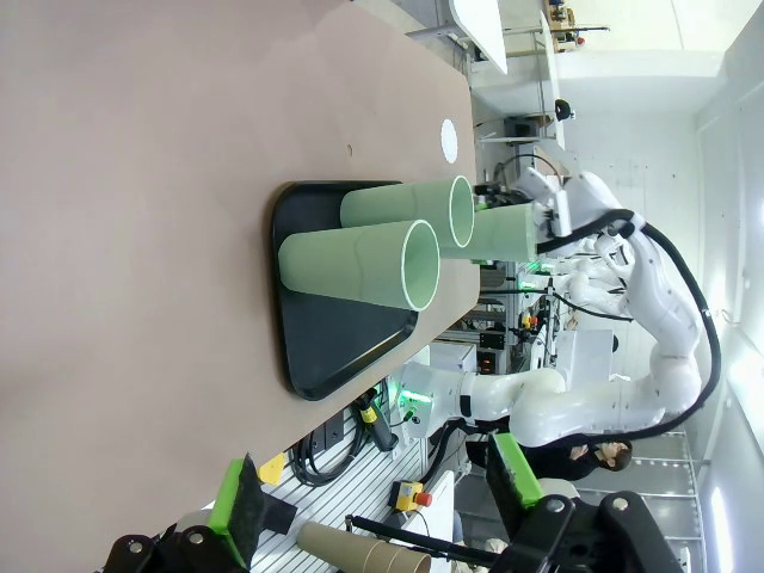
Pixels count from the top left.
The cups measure 72 mm across.
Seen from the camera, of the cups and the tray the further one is the tray.
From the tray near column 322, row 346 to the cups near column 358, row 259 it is 177 mm.
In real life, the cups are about 171 mm long.
